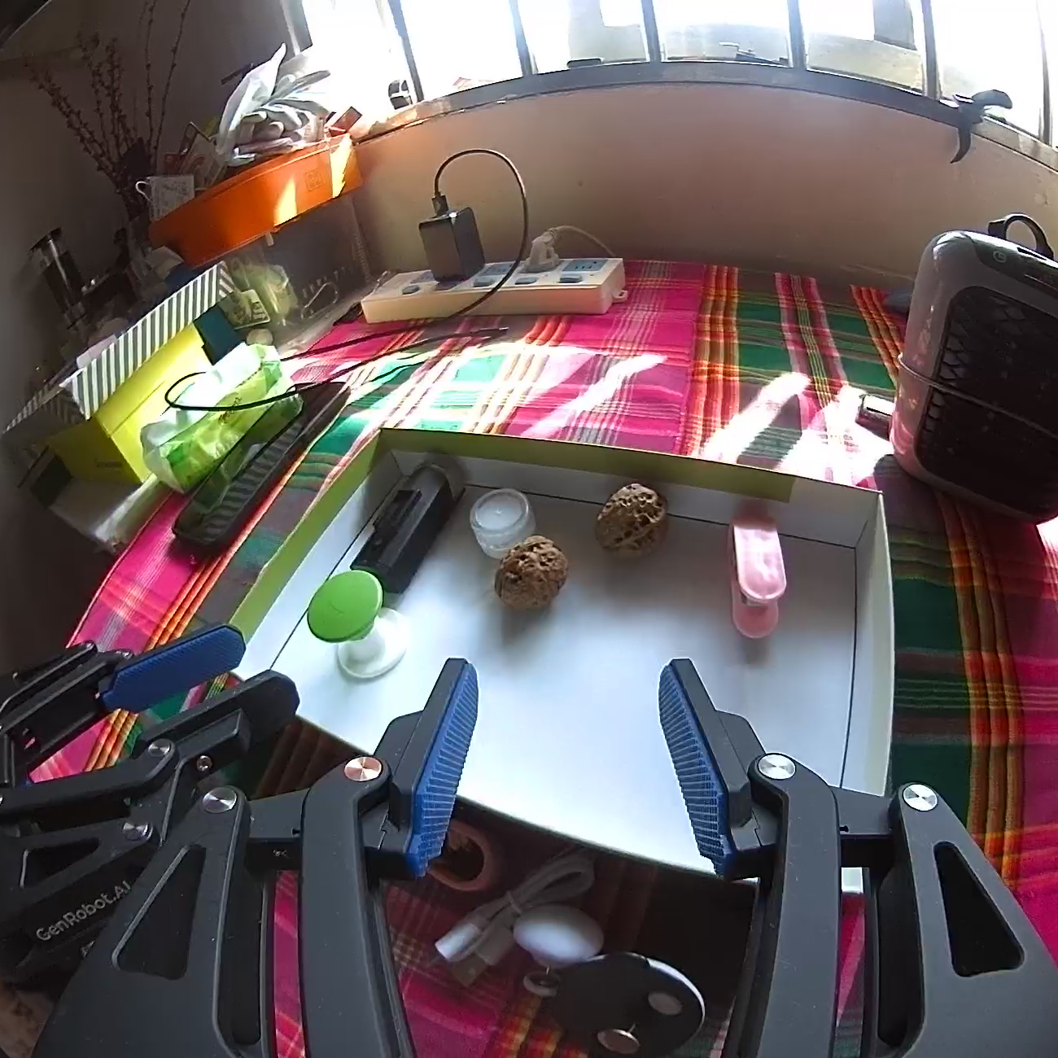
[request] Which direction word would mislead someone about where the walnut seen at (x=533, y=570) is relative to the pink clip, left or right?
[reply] right
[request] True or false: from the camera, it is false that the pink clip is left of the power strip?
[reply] true
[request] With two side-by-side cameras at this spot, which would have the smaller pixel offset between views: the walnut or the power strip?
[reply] the power strip
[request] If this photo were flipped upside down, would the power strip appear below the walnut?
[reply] yes
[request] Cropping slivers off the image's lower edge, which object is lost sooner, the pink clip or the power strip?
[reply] the pink clip
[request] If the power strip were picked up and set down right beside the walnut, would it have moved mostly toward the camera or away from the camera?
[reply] toward the camera
